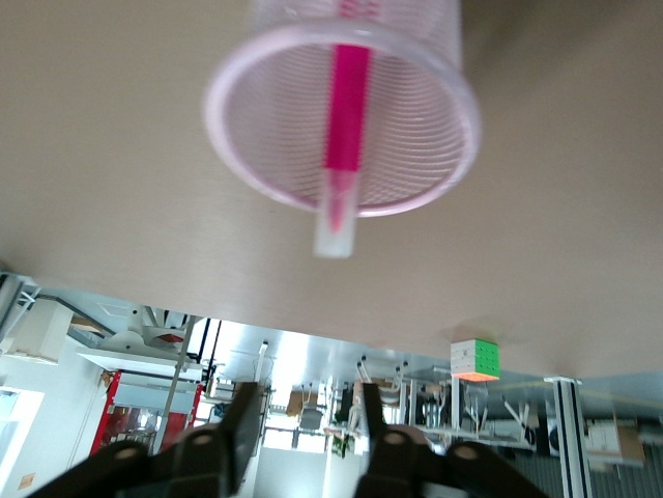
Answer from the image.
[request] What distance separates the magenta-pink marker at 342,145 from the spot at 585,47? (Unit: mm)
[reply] From the magenta-pink marker at 342,145 to the spot at 585,47 it is 134 mm.
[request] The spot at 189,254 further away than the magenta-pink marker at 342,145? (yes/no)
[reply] Yes
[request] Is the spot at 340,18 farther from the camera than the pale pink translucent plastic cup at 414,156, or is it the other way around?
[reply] Of the spot at 340,18 and the pale pink translucent plastic cup at 414,156, the one with the larger depth is the pale pink translucent plastic cup at 414,156.
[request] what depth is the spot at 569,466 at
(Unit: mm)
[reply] The spot at 569,466 lies at roughly 917 mm from the camera.
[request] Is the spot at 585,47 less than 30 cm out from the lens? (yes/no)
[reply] Yes
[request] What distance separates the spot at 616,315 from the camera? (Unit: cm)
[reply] The estimated depth of the spot at 616,315 from the camera is 54.2 cm.
